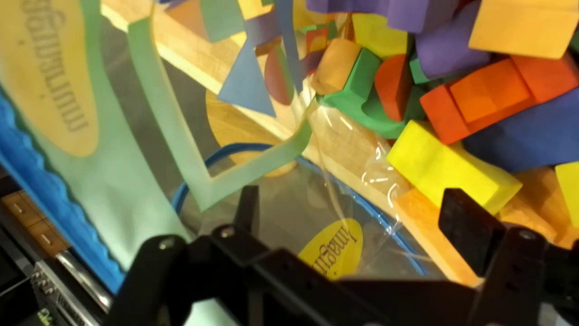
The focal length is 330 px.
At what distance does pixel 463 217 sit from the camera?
0.455 ft

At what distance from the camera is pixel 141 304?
8.1cm

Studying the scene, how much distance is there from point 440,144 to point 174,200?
0.576 ft

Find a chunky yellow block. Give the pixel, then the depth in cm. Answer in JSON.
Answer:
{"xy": [448, 165], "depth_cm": 22.4}

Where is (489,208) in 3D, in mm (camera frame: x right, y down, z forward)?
(128, 29, 214)

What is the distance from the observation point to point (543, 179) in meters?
0.217

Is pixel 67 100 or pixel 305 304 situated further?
pixel 67 100

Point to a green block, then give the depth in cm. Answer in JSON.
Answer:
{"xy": [373, 115], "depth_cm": 26.7}

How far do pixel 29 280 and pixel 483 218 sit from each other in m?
2.890

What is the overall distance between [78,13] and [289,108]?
12.2cm

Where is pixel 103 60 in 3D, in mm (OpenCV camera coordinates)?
(-77, -43, 137)

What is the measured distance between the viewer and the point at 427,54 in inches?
8.03

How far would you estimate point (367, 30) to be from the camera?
0.780 feet

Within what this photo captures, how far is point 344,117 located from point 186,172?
16.8 cm

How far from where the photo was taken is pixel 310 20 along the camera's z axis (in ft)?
0.815

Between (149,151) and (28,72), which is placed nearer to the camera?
(28,72)

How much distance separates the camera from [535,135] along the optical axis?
0.203 meters

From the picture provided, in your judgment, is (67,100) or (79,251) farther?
(79,251)

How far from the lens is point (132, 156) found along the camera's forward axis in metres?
0.160
